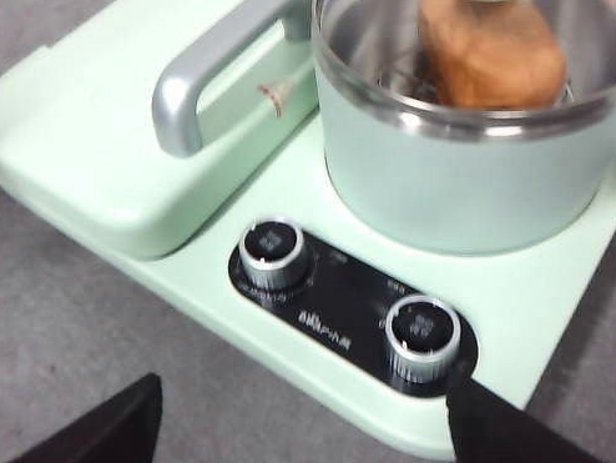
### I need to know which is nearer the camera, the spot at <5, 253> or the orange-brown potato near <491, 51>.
The orange-brown potato near <491, 51>

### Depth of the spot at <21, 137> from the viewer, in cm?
32.7 centimetres

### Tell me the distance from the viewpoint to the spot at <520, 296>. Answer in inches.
10.8 inches

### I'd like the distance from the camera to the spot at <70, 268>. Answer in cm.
37.6 centimetres

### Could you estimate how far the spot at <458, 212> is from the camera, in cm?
26.6 centimetres

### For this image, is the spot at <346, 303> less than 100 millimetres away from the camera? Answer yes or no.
No

